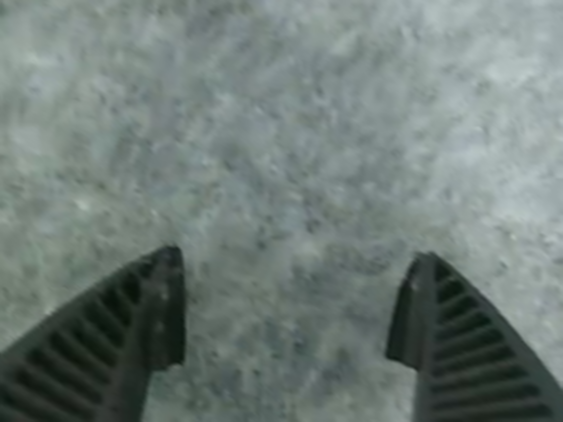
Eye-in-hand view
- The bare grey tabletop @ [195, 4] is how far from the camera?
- The depth is 5.0 in.
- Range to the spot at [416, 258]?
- I'd say 5.1 in.
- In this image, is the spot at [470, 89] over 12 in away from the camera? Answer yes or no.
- no
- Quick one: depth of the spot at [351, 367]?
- 5.3 in, roughly.
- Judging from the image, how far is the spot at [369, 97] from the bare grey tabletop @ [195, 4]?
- Estimated: 1.4 in.
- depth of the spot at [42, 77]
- Its depth is about 4.8 in.
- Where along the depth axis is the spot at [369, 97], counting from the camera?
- 5.3 in, roughly.
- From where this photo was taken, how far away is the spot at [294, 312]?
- It's 5.2 in away.
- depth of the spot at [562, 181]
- I'd estimate 5.6 in.
